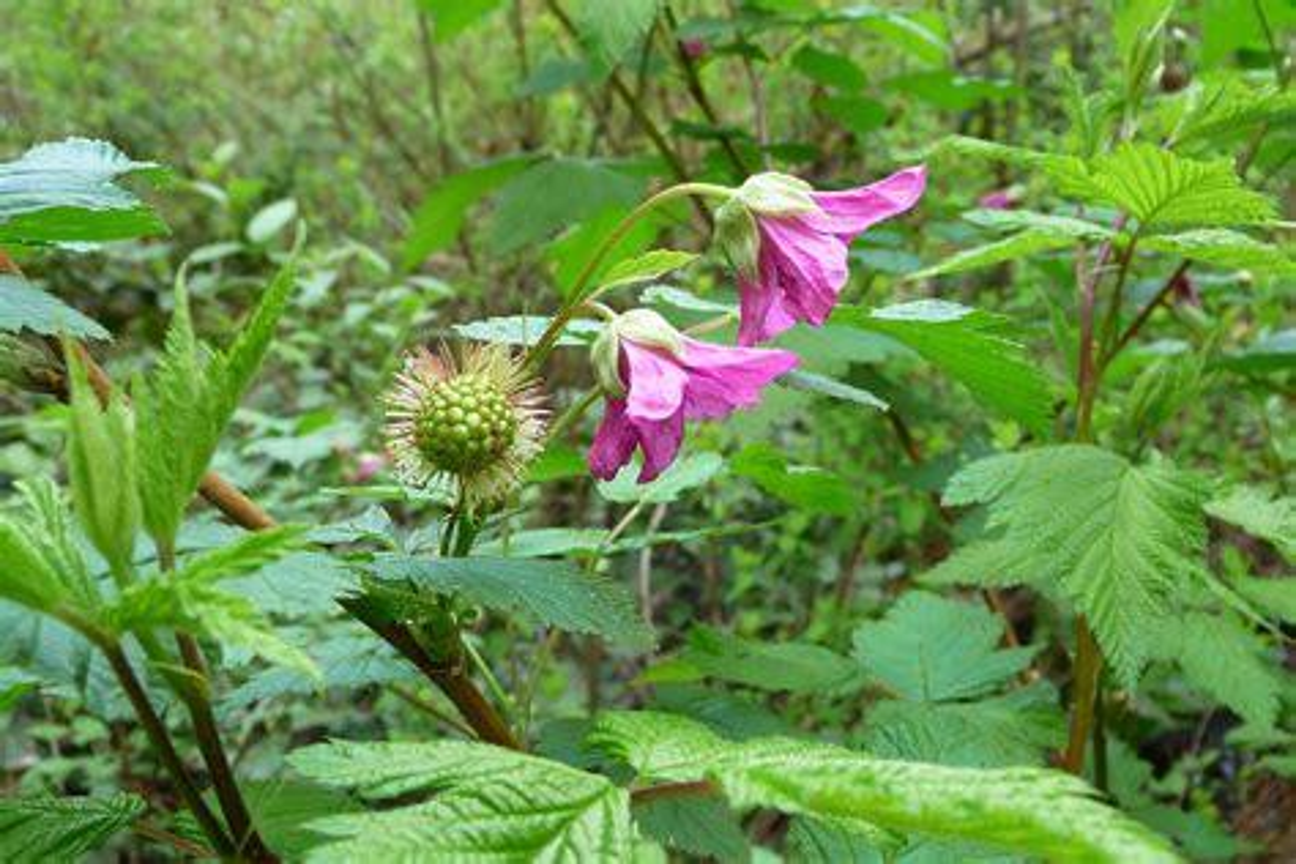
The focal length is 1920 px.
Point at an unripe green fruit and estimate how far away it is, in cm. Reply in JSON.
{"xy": [466, 425], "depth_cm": 26.8}
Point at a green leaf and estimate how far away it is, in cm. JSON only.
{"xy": [529, 591], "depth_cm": 25.7}
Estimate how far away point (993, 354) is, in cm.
30.4
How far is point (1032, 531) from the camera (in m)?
0.307
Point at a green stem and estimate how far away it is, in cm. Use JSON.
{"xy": [602, 255], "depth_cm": 27.7}
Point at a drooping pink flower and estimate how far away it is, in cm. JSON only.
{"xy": [802, 244], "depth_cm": 28.0}
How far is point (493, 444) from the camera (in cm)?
27.0
